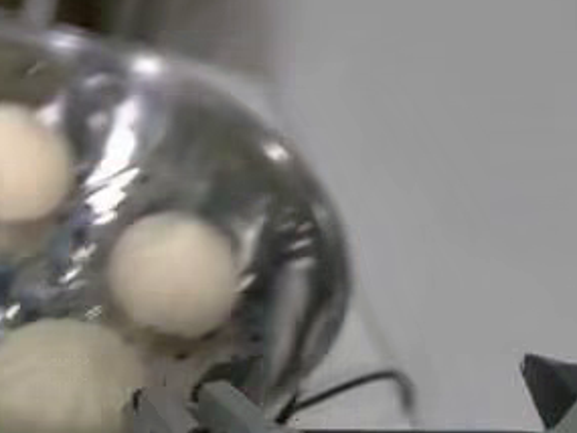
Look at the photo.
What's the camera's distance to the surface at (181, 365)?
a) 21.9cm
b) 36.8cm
b
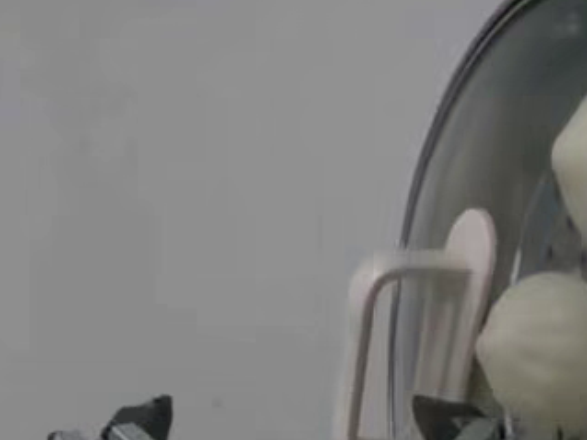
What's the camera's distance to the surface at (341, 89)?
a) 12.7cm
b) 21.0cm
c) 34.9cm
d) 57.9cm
d
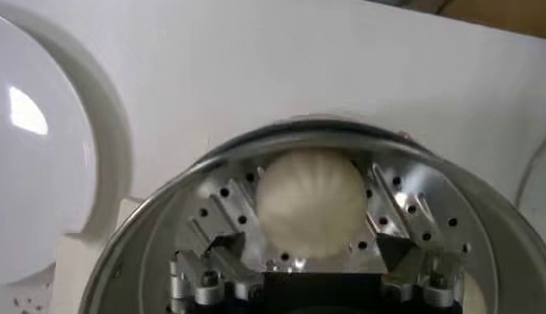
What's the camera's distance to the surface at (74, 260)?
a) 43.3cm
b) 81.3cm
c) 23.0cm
c
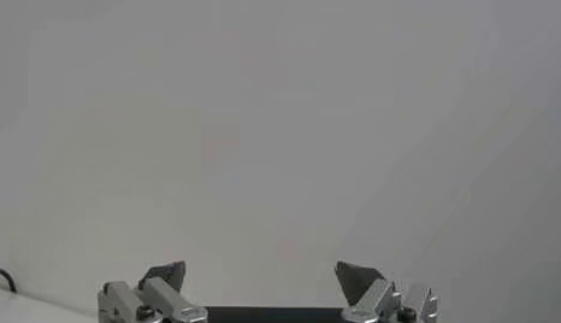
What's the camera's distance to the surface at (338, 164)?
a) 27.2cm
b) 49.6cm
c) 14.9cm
b
